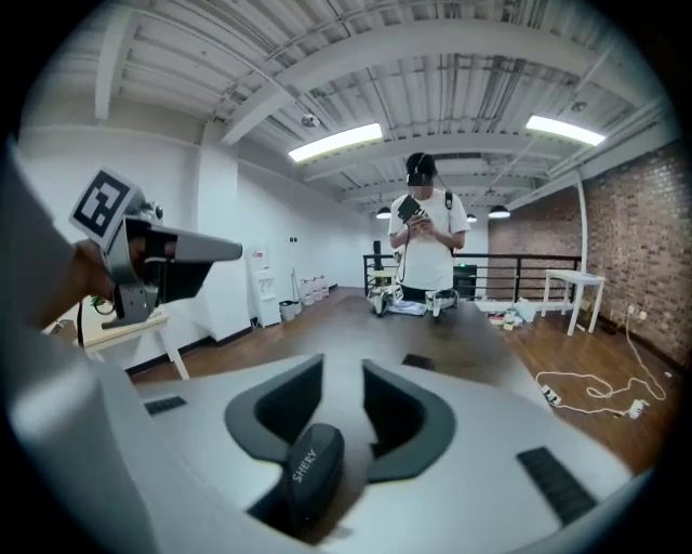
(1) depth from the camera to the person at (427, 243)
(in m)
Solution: 0.935 metres.
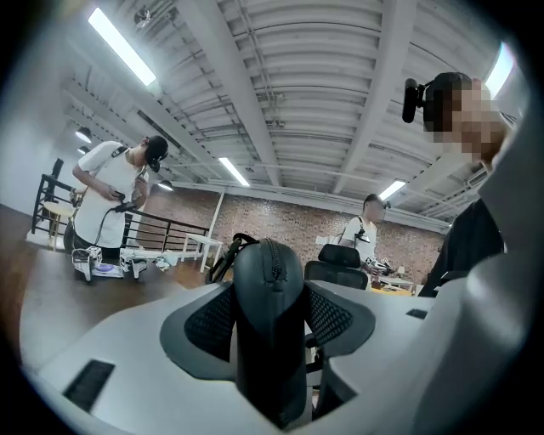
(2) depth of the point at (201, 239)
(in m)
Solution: 2.958 metres.
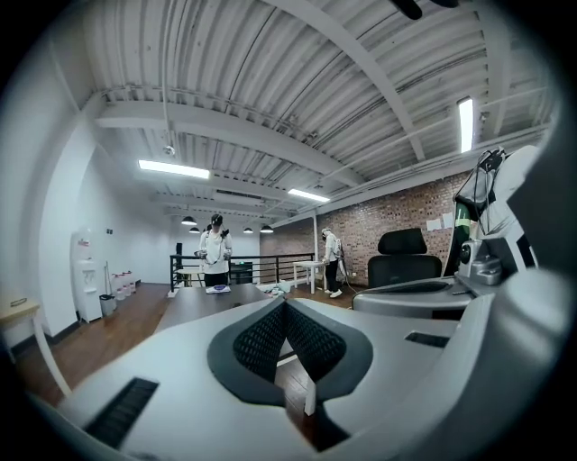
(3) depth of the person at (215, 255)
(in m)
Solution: 1.808 metres.
